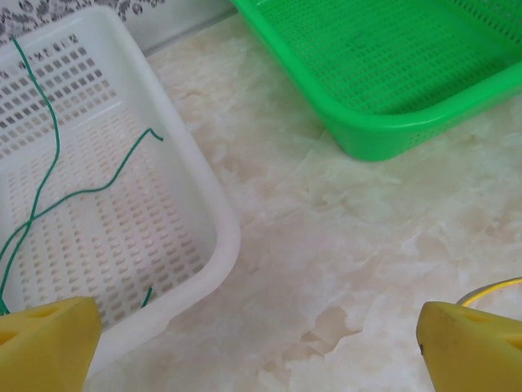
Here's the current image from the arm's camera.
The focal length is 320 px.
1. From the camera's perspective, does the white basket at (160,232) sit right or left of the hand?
left
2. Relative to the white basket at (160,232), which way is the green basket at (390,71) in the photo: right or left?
right
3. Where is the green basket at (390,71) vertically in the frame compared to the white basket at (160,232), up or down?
up
